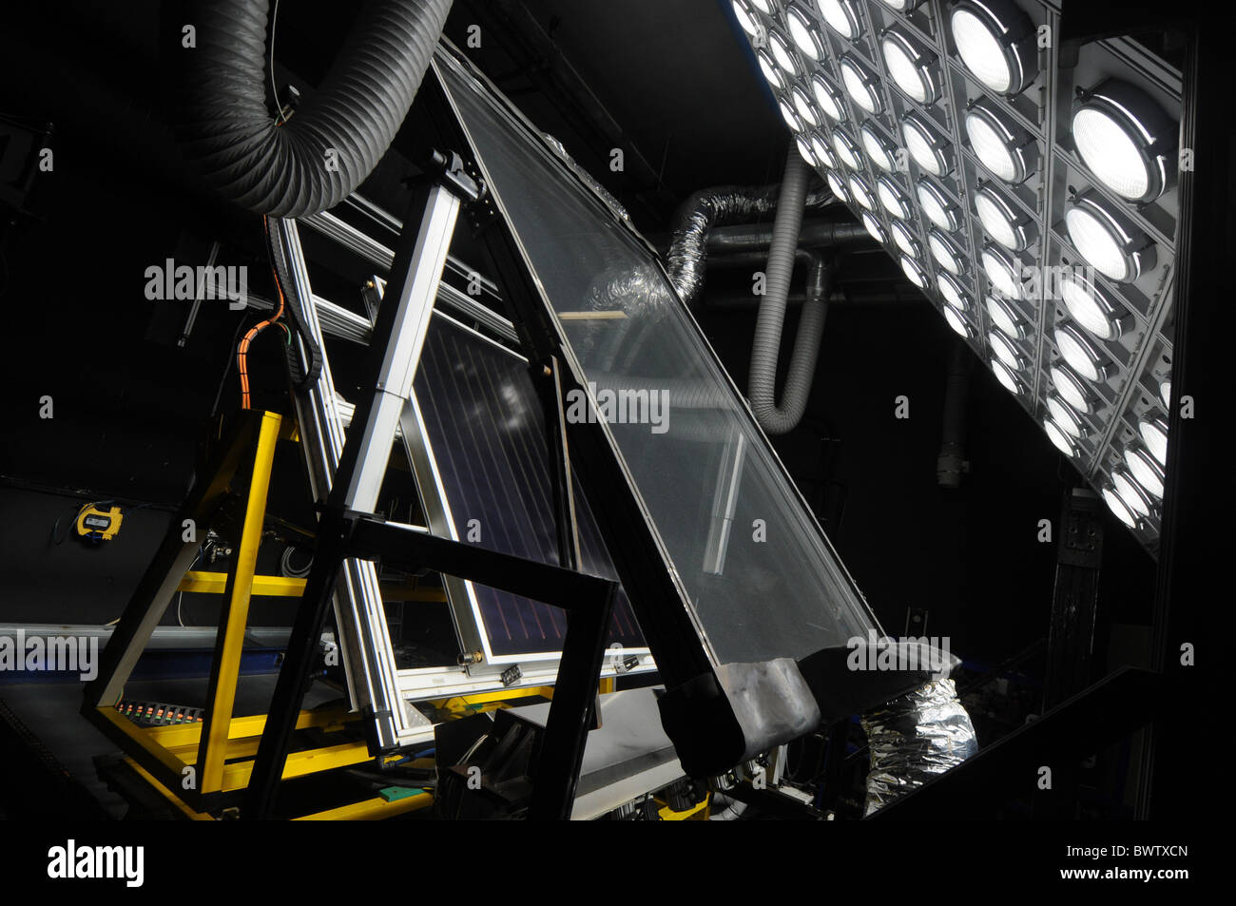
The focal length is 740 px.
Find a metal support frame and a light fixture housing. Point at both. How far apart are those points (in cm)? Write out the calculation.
Metal support frame: pixel (420, 546), depth ≈ 147.0 cm
Light fixture housing: pixel (1125, 140), depth ≈ 149.2 cm
Gap in the image plane ≈ 162.9 cm
Depth gap = 149.2 - 147.0 = 2.2 cm
Distance = sqrt(gap in the image plane^2 + depth gap^2) = sqrt(162.9^2 + 2.2^2) = 162.9 cm
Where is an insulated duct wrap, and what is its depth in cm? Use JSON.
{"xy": [915, 741], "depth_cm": 167.3}
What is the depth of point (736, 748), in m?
1.18
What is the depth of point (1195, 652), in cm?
98.3
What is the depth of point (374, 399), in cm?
176.5
